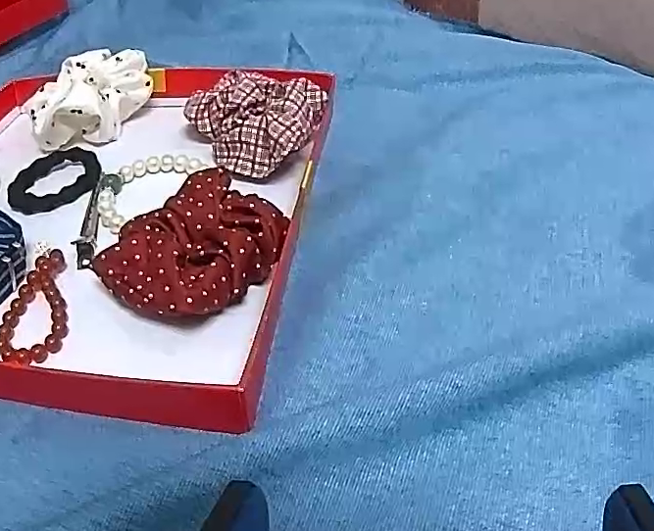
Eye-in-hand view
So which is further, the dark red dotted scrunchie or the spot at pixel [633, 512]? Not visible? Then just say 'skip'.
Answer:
The dark red dotted scrunchie.
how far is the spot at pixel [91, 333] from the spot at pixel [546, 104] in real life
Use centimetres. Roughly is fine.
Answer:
36cm.
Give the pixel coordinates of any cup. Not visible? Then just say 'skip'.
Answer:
skip
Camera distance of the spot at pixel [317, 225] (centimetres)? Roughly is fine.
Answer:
31cm.
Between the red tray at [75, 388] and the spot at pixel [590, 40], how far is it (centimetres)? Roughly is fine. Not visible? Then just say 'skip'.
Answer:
58cm.
